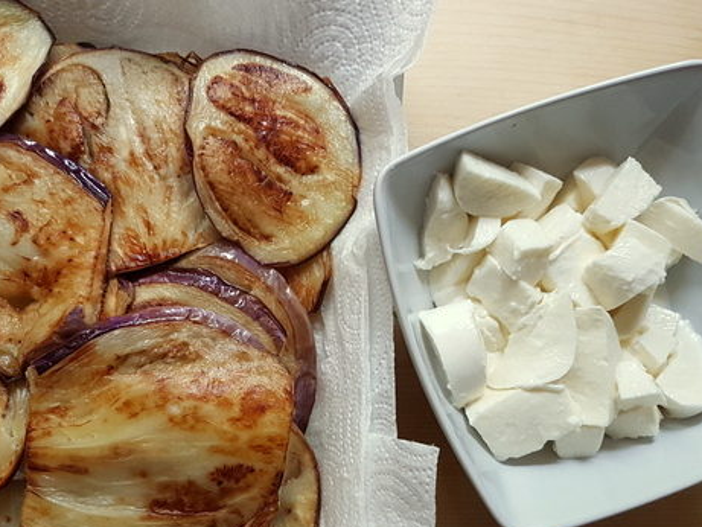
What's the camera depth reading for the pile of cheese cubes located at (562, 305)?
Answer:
about 43.9 cm
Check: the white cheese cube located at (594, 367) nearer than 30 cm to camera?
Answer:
no
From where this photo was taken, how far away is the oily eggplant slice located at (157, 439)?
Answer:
about 42.1 cm
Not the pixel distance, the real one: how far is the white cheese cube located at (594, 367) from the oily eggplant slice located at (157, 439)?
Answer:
about 15.9 cm
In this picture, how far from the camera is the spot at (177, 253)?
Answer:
about 45.7 cm
